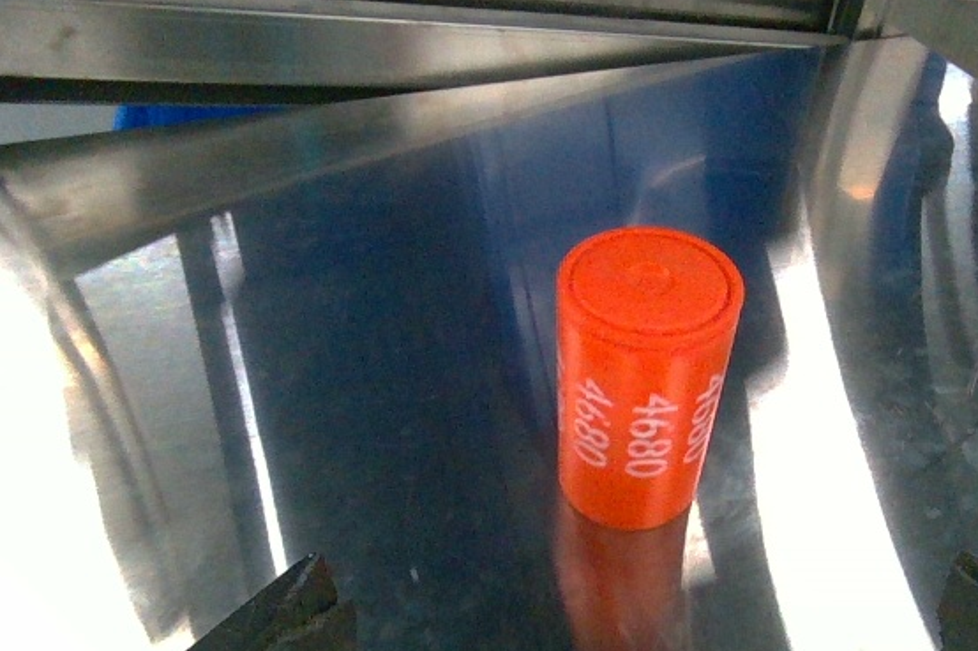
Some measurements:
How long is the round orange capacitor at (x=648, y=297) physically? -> approx. 3.6 inches
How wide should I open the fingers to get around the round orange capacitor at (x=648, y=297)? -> approx. 1.8 inches
